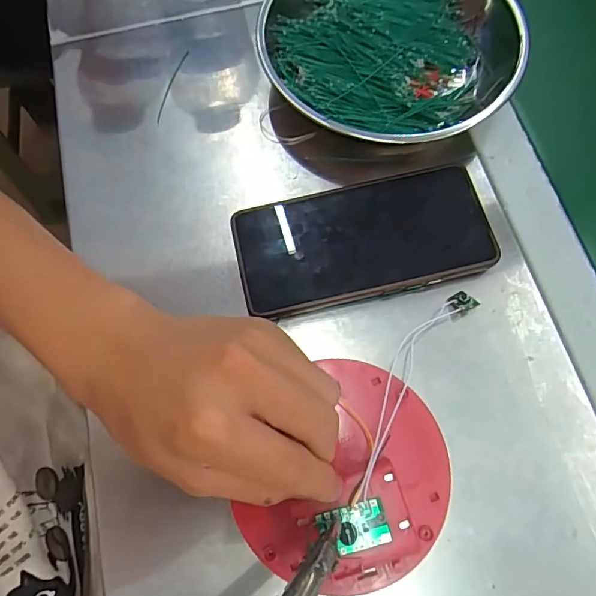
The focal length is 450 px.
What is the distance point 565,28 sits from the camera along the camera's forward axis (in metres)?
0.78

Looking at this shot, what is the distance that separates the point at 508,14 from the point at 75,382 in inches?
15.32

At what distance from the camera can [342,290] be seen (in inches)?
11.15

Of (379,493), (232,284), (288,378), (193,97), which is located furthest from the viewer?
(193,97)

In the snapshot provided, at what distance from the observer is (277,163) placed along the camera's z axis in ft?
1.07

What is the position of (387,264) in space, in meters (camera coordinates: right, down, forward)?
(0.057, -0.021, 0.285)

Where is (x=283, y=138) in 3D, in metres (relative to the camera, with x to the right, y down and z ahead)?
(-0.010, -0.117, 0.332)

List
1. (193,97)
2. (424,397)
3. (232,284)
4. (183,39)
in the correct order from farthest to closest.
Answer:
(193,97), (183,39), (232,284), (424,397)

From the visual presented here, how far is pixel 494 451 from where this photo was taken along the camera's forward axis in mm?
261

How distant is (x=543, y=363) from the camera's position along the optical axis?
0.28 metres

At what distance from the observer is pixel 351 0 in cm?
34.7

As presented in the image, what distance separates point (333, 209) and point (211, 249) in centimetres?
8.8

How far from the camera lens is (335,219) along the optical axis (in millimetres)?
297

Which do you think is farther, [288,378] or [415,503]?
[415,503]

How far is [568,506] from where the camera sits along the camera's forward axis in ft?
0.83

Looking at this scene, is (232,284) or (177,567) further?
(177,567)

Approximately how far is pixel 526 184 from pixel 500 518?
220 millimetres

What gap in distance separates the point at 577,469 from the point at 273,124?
0.30m

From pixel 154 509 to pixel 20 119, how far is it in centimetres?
114.1

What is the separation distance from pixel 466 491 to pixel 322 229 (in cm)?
17.9

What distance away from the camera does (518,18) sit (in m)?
0.33

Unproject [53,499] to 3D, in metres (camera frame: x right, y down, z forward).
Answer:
(-0.167, 0.138, 0.308)
